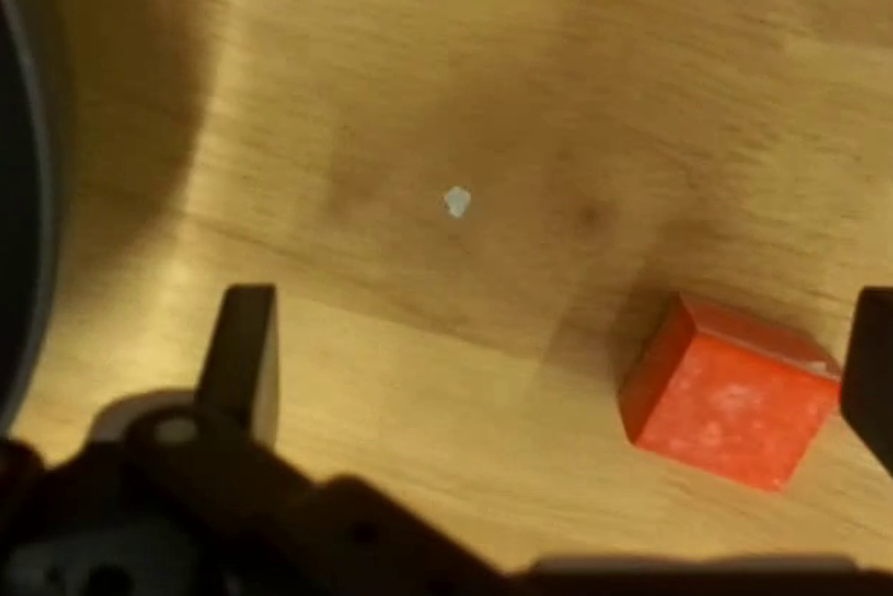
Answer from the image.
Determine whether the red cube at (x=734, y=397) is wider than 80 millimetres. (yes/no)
No

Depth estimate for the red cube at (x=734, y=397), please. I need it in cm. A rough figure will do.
20 centimetres

